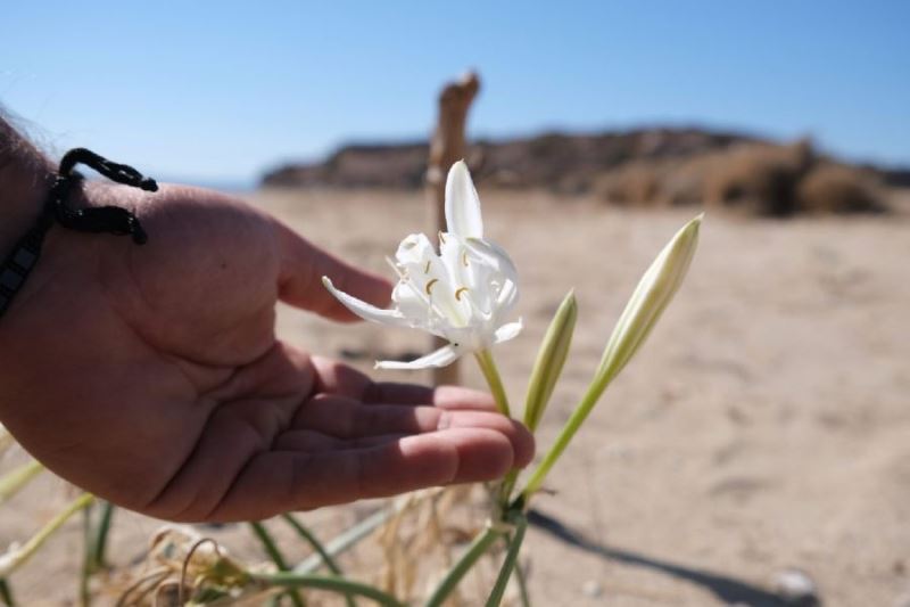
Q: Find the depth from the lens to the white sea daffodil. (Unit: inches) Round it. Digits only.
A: 16
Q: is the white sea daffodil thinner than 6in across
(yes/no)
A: yes
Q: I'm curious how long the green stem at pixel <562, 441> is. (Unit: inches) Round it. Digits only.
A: 2
